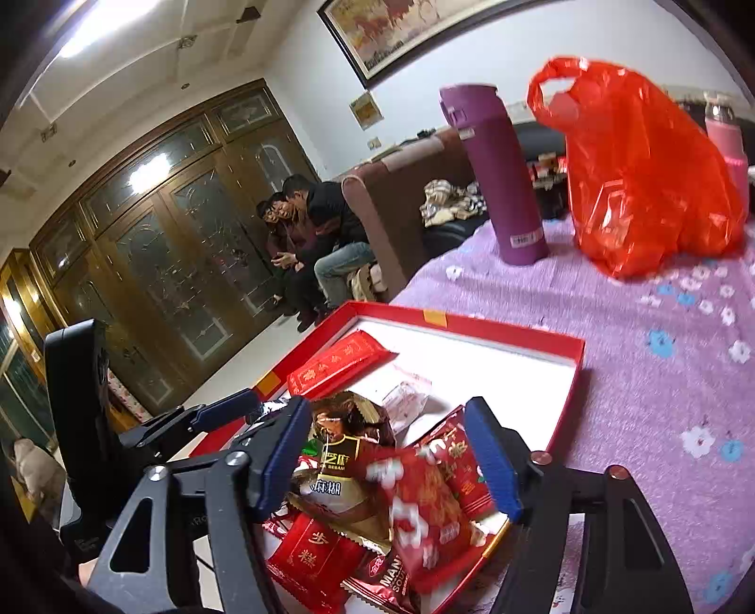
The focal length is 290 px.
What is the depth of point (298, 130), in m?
2.691
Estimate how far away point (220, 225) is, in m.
2.492
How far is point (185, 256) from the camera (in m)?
2.338
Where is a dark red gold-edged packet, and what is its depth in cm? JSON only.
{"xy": [313, 559], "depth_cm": 12.5}
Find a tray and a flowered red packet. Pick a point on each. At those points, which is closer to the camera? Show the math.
Tray: at (525, 371), depth ≈ 19.6 cm
Flowered red packet: at (347, 359), depth ≈ 26.9 cm
Depths: 19.6 < 26.9
Closer: tray
